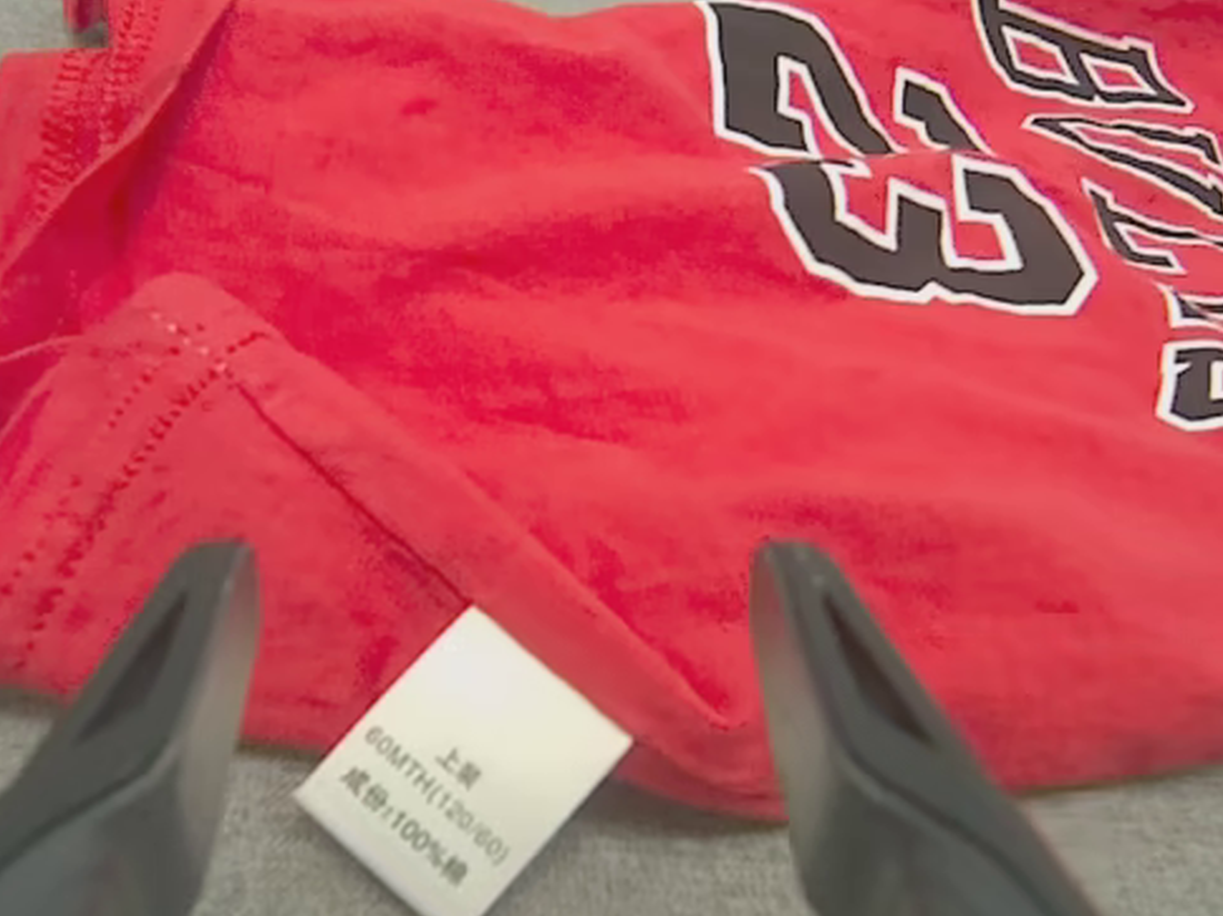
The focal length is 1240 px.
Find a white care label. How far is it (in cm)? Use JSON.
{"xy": [450, 783], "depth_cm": 14.4}
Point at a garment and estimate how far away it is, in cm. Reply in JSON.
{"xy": [1032, 283], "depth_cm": 25.5}
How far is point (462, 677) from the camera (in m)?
0.148
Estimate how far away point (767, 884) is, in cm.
15.5
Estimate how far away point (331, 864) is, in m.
0.146
